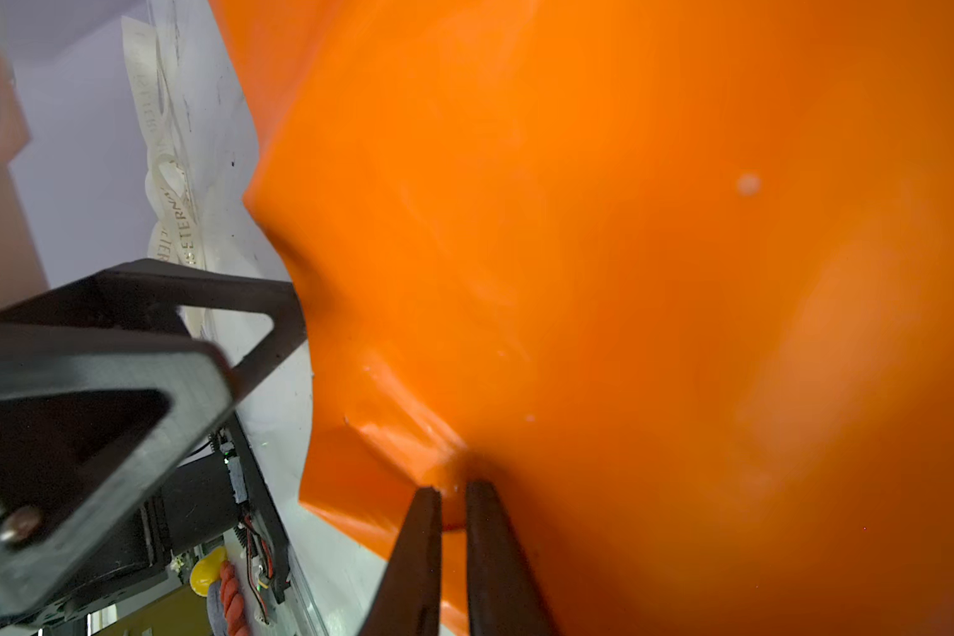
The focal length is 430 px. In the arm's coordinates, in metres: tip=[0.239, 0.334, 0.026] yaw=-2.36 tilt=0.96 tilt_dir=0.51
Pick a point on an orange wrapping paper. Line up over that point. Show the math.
Orange wrapping paper: at (604, 191)
Spot straight below the gripper: (456, 500)
Error right in the picture ≈ 0.033 m
Error up in the picture ≈ 0.067 m
Picture right, in the arm's axes = (cos(yaw), sin(yaw)) = (cos(-2.36), sin(-2.36)) = (-0.710, -0.704)
Picture up, in the arm's axes = (-sin(yaw), cos(yaw)) = (0.704, -0.710)
Move = error right × picture right + error up × picture up = 0.033 × (-0.710, -0.704) + 0.067 × (0.704, -0.710) = (0.024, -0.071) m
Target = tip + move = (0.239, 0.334) + (0.024, -0.071) = (0.263, 0.263) m
Length of the move = √(0.024² + (-0.071)²) = 0.075 m
Already lined up (within 0.02 m)? 0.075 ≥ 0.02, so no
